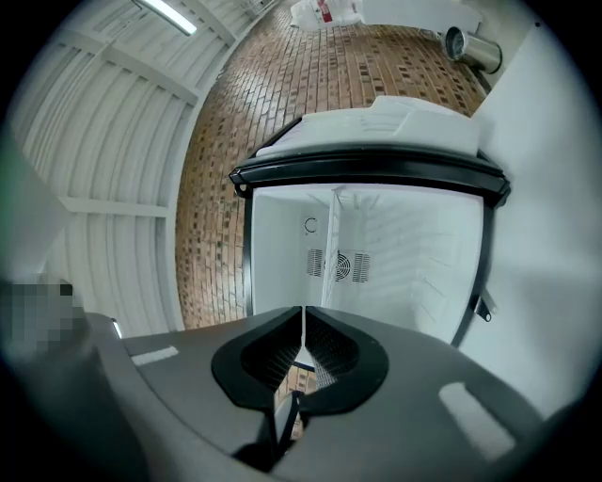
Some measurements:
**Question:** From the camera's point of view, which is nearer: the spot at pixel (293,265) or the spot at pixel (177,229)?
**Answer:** spot at pixel (293,265)

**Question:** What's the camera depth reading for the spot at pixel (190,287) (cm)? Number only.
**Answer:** 96.5

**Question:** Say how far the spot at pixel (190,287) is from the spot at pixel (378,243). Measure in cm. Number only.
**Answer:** 134.7

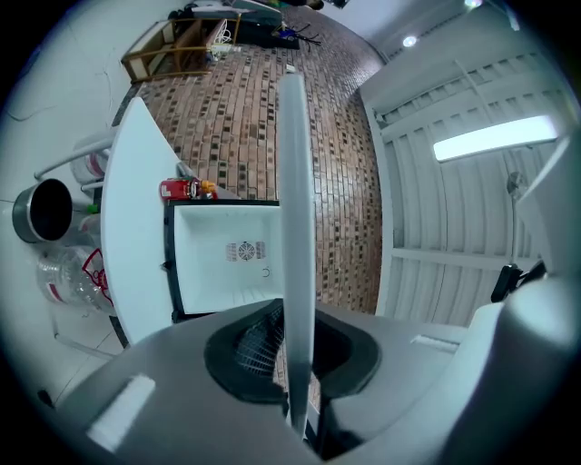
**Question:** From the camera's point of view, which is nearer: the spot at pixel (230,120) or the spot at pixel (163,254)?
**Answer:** spot at pixel (163,254)

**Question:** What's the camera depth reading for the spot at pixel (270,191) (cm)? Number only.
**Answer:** 85.6

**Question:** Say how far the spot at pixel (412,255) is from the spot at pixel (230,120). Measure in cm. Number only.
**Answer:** 211.1

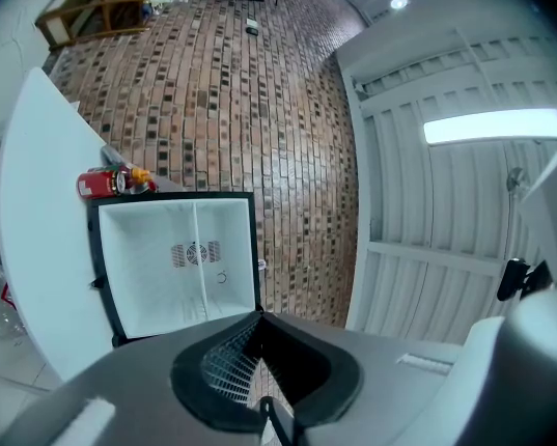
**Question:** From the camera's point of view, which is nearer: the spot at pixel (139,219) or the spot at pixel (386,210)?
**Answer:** spot at pixel (139,219)

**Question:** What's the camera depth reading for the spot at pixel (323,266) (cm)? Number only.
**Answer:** 119.6

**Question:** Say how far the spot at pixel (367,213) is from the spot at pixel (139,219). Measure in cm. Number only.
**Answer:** 181.7

